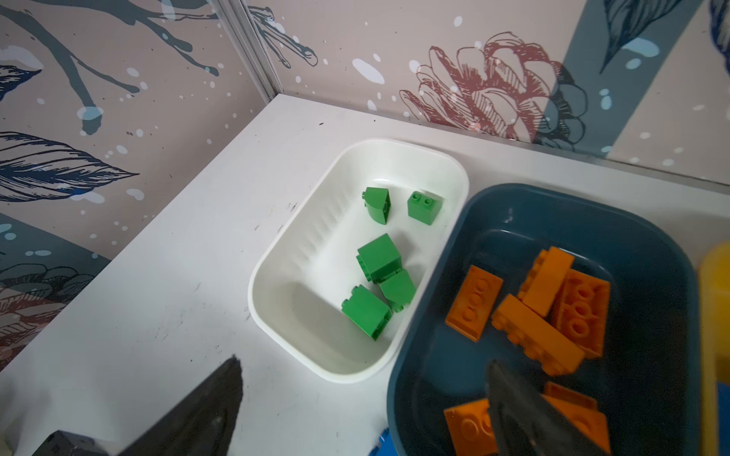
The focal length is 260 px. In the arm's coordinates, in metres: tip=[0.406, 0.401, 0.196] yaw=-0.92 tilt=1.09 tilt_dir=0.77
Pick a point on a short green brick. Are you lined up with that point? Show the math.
Short green brick: at (363, 307)
Where the gripper would land if it went straight down: (397, 391)
Gap right in the picture ≈ -0.031 m
Gap up in the picture ≈ 0.069 m
Picture right, in the arm's axes = (cos(yaw), sin(yaw)) = (cos(-0.92), sin(-0.92)) = (0.606, -0.796)
Picture up, in the arm's axes = (-sin(yaw), cos(yaw)) = (0.796, 0.606)
Move = gap right · picture right + gap up · picture up = -0.031 · (0.606, -0.796) + 0.069 · (0.796, 0.606) = (0.036, 0.066) m
Goal = tip + move = (0.406, 0.401) + (0.036, 0.066) = (0.442, 0.467) m
Distance to move = √(0.036² + 0.066²) = 0.075 m
Lined up (within 0.02 m)? 0.075 ≥ 0.02, so no
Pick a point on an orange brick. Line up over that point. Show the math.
Orange brick: at (467, 317)
Where the gripper would land if it went straight down: (397, 391)
Gap right in the picture ≈ 0.068 m
Gap up in the picture ≈ 0.059 m
Picture right, in the arm's axes = (cos(yaw), sin(yaw)) = (cos(-0.92), sin(-0.92)) = (0.606, -0.796)
Picture up, in the arm's axes = (-sin(yaw), cos(yaw)) = (0.796, 0.606)
Move = gap right · picture right + gap up · picture up = 0.068 · (0.606, -0.796) + 0.059 · (0.796, 0.606) = (0.088, -0.018) m
Goal = tip + move = (0.406, 0.401) + (0.088, -0.018) = (0.494, 0.383) m
Distance to move = √(0.088² + (-0.018)²) = 0.090 m
Lined up before the move (within 0.02 m)? 0.090 ≥ 0.02, so no
